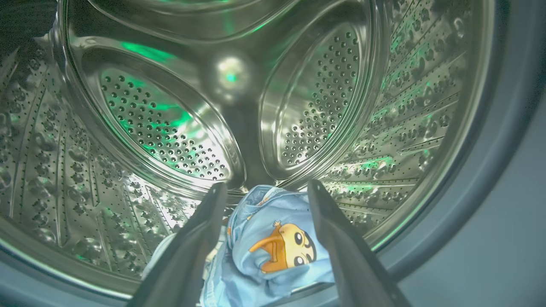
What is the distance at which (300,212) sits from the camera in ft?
0.576

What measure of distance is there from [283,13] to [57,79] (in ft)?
1.050

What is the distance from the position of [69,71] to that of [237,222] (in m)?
0.322

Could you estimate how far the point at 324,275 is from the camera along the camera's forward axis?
149 millimetres

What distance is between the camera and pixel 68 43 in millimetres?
263

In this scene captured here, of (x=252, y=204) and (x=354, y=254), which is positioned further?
(x=252, y=204)

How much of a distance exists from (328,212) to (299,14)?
30.9 cm

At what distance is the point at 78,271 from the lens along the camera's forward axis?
0.149m

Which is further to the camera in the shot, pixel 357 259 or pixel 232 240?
pixel 232 240

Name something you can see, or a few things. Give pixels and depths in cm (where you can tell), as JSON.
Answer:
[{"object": "clothes", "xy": [273, 251], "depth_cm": 15.2}, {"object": "grey-blue rubber seal", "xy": [495, 170]}]

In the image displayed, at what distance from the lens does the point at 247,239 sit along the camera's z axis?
164mm

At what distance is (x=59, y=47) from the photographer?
25.6cm

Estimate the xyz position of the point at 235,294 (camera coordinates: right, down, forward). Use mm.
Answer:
(-30, 101, 158)

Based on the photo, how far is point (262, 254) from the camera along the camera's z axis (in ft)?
0.506

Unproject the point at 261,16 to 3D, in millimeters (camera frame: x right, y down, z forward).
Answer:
(-18, -209, 287)

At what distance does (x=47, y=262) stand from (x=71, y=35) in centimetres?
29.9

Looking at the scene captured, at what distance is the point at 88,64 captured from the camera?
0.929ft

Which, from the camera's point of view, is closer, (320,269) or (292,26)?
(320,269)
